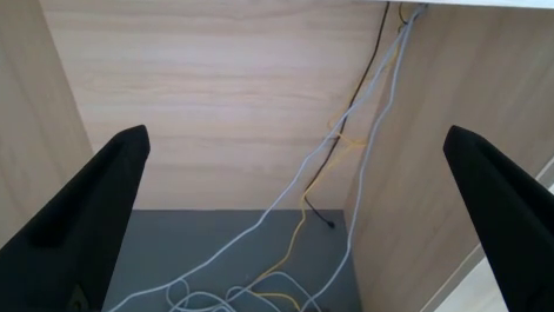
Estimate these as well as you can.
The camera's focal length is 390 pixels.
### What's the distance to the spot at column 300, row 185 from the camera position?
Approx. 122.1 centimetres.

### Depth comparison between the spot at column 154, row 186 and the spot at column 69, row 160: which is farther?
The spot at column 154, row 186.

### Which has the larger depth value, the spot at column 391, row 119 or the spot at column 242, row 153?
The spot at column 242, row 153.

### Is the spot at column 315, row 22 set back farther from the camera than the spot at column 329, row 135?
Nope.

